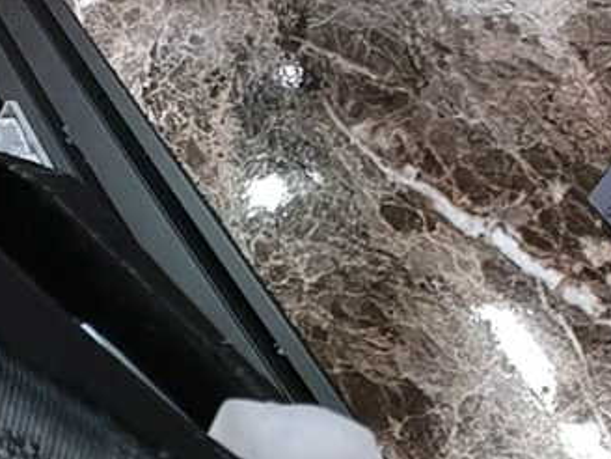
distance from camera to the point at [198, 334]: 8 cm.
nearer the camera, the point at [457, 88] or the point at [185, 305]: The point at [185, 305].
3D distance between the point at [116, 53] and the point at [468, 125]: 15 cm.
